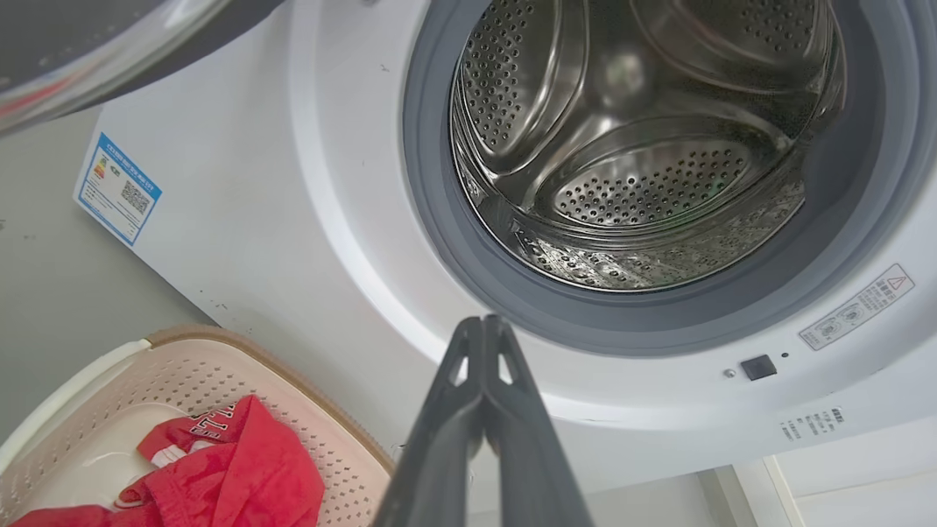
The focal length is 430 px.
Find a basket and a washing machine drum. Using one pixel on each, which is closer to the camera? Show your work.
Basket: pixel (181, 373), depth ≈ 40.1 cm
Washing machine drum: pixel (652, 138), depth ≈ 64.6 cm
Compare the depths: 40.1 < 64.6
Closer to the camera: basket
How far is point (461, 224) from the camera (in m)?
0.38
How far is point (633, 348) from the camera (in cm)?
38.8
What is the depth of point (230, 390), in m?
0.42
